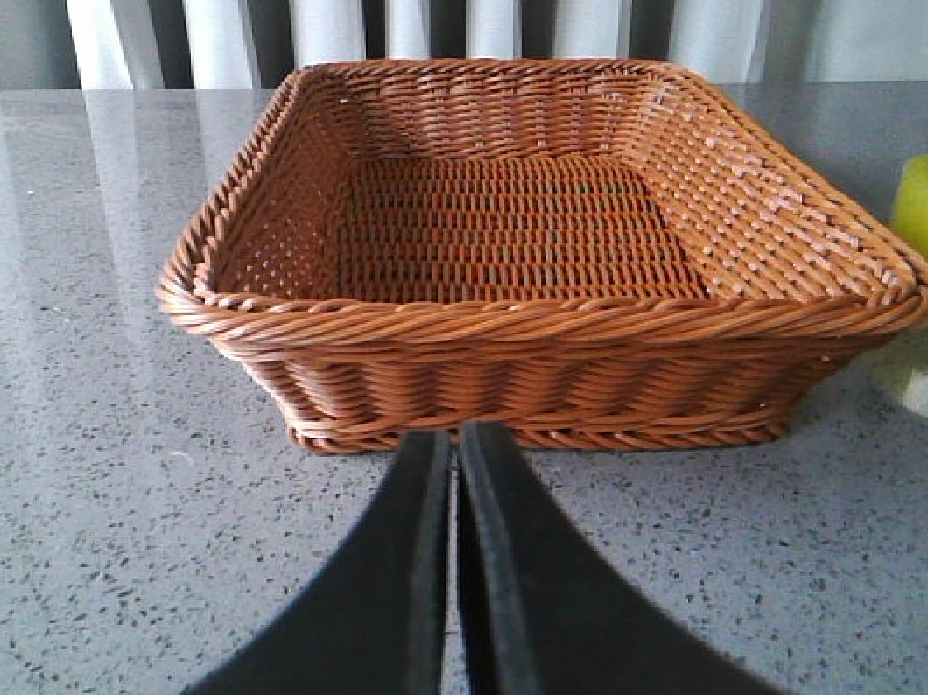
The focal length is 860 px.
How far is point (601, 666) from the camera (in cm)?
6.3
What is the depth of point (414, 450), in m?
0.102
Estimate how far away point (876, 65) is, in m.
0.789
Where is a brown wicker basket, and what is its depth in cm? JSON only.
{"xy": [573, 251], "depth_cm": 42.7}
